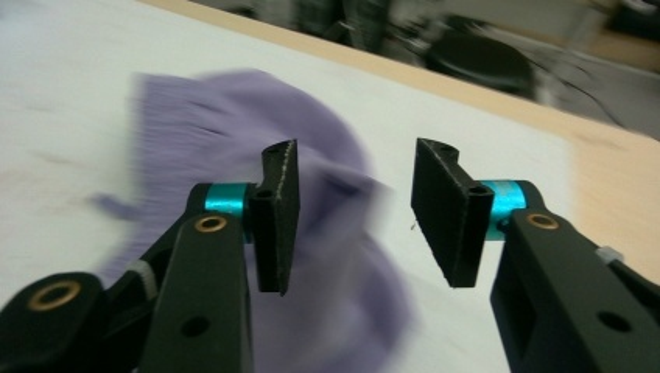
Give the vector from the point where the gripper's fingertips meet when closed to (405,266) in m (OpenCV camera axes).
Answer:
(0.039, 0.044, 0.100)

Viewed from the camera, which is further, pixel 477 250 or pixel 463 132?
pixel 463 132

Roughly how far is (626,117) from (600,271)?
206.1 cm

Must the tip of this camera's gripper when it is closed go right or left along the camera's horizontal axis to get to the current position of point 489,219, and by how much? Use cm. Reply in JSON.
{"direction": "right", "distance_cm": 2.9}

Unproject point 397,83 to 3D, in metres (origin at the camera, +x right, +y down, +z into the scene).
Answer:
(0.072, -0.110, 0.360)

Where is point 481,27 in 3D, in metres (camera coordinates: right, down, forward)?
(0.913, -0.955, 2.018)

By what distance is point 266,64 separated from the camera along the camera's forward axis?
0.356 m

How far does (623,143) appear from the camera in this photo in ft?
1.117

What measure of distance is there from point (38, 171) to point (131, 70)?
0.457ft

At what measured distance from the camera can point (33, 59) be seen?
329 mm

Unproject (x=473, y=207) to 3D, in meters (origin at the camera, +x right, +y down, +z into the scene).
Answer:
(0.034, 0.005, 0.079)

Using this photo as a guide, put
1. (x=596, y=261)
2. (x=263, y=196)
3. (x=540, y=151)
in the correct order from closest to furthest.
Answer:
(x=596, y=261)
(x=263, y=196)
(x=540, y=151)

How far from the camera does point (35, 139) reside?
0.847 ft

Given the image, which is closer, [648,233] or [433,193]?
[433,193]

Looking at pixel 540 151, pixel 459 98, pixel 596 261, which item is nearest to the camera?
pixel 596 261

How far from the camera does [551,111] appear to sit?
14.59 inches

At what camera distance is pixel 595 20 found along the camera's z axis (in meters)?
1.322

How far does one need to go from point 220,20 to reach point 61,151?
0.847 feet

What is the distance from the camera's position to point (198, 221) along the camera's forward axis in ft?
0.240

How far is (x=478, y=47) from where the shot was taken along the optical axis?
958 millimetres

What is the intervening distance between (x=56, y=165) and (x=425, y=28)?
6.879ft

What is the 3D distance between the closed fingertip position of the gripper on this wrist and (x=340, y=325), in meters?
0.089

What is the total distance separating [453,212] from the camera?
0.085 metres

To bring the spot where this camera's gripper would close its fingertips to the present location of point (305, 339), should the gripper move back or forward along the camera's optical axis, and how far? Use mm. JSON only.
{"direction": "forward", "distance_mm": 54}

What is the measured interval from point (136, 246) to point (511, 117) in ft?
1.145

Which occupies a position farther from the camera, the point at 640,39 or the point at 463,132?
the point at 640,39

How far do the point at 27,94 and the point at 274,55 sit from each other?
227 mm
